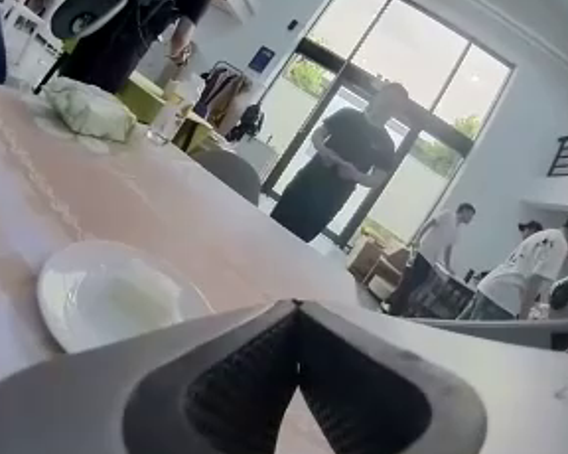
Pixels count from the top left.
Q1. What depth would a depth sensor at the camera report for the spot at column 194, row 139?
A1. Close to 2.13 m.

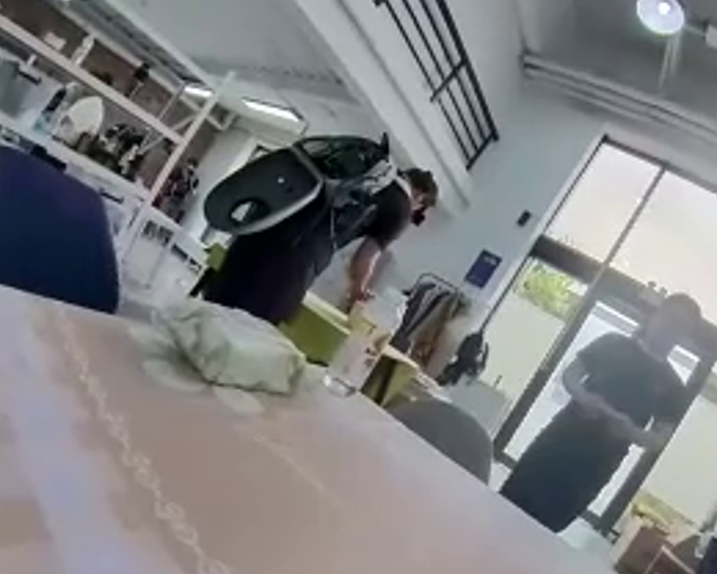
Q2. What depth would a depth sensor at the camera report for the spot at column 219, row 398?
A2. Close to 0.42 m.

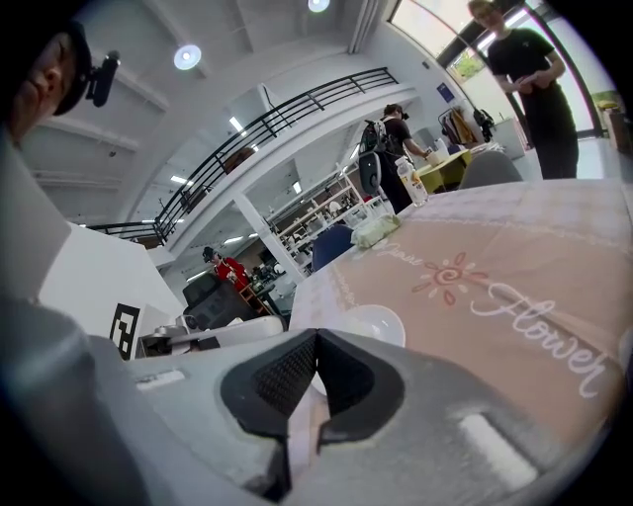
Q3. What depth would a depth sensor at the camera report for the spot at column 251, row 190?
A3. Close to 3.10 m.

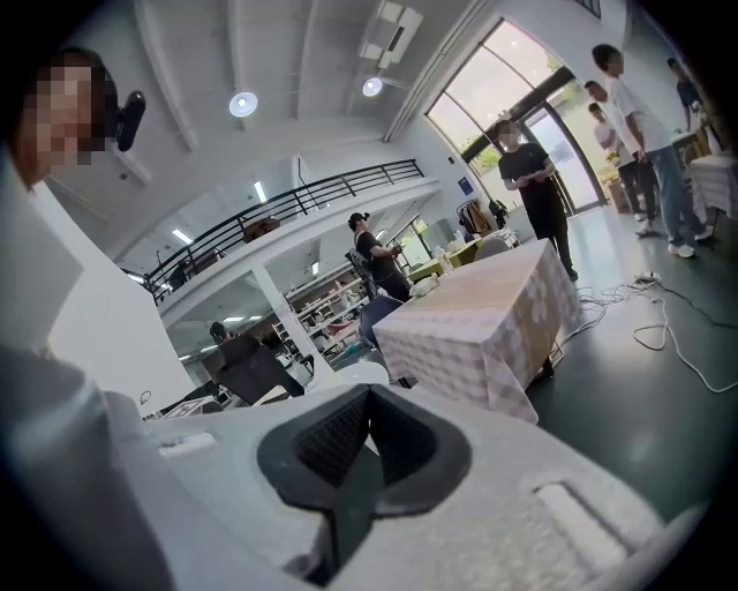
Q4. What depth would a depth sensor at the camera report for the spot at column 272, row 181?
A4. Close to 3.71 m.

